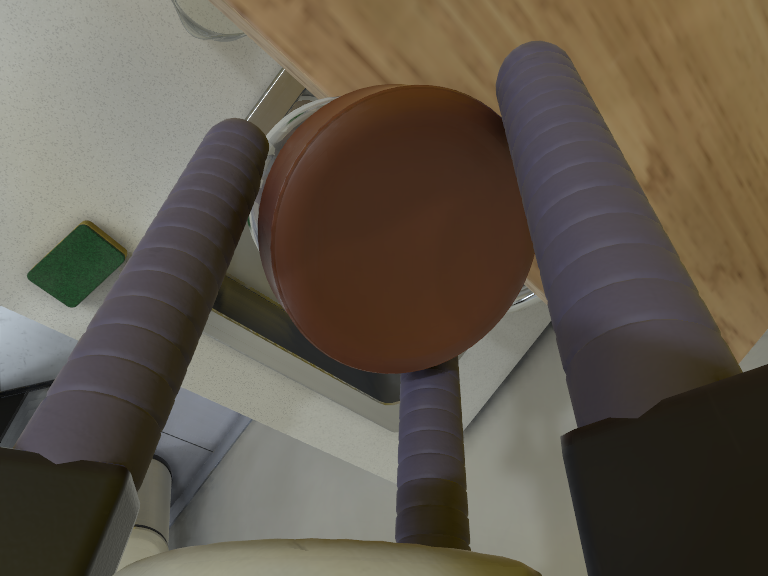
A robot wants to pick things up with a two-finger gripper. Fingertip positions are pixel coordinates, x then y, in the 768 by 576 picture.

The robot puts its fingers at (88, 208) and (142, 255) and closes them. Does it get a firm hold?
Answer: No

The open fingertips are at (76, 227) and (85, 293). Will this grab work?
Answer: No

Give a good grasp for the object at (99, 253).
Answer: [[49, 238], [110, 283]]

